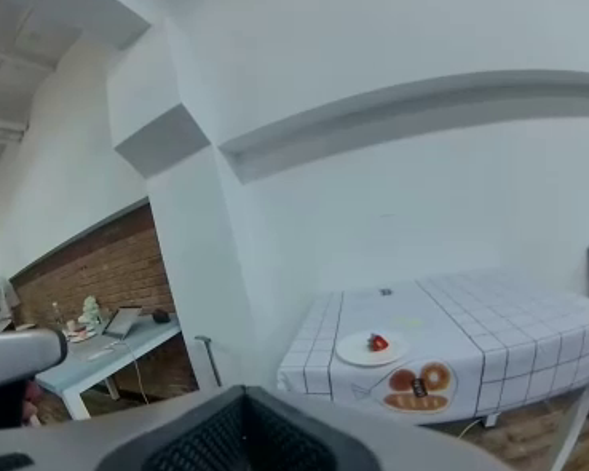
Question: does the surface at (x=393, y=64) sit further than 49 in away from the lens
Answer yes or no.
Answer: no

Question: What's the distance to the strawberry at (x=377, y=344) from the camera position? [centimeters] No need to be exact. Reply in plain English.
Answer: Along the camera's viewing axis, the strawberry at (x=377, y=344) is 48 cm out.

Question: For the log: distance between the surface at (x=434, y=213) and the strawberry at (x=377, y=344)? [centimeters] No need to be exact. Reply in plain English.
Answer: The segment joining the surface at (x=434, y=213) and the strawberry at (x=377, y=344) has a length of 49 cm.

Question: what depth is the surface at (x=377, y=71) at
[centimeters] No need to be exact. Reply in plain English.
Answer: Along the camera's viewing axis, the surface at (x=377, y=71) is 63 cm out.

